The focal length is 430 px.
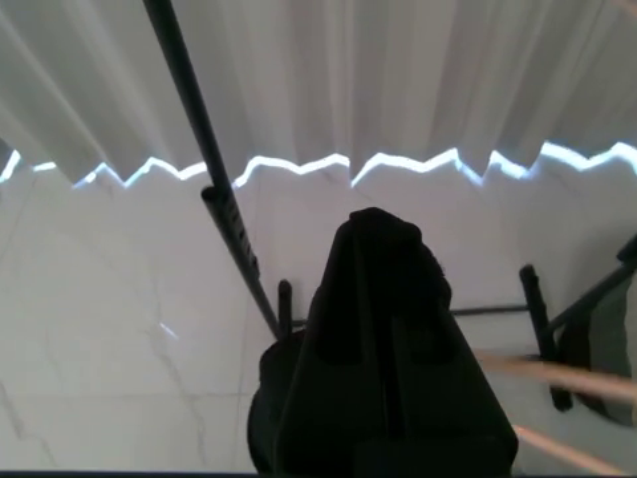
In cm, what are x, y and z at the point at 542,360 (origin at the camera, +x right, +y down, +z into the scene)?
(60.2, 32.7, 113.5)

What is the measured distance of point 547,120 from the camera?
4.266ft

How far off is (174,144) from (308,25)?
63.7cm

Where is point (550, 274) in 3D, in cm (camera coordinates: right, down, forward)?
(69.5, 10.5, 126.7)

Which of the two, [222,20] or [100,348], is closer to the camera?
[222,20]

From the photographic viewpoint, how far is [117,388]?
1162 mm

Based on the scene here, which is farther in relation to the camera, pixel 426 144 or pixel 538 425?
pixel 426 144

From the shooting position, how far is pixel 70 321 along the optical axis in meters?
1.26

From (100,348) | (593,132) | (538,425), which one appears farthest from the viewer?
(593,132)

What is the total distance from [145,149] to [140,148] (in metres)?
0.02

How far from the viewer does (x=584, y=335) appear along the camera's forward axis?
102.7 cm

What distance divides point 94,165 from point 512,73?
1373 mm

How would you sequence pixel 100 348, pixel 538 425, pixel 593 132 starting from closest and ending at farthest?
pixel 538 425 → pixel 100 348 → pixel 593 132

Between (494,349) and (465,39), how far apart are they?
2.723 feet

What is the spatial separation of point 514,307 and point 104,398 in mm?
1150

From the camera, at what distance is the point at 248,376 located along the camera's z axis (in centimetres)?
116.1

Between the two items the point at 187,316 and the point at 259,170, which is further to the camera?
the point at 259,170

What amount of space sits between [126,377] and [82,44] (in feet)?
2.92

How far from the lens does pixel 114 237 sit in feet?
4.55

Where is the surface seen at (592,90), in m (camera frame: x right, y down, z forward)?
(0.810, -0.437, 1.240)

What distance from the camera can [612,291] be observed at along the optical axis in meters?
0.88

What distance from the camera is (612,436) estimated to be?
1044 mm

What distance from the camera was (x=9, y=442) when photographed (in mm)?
1107
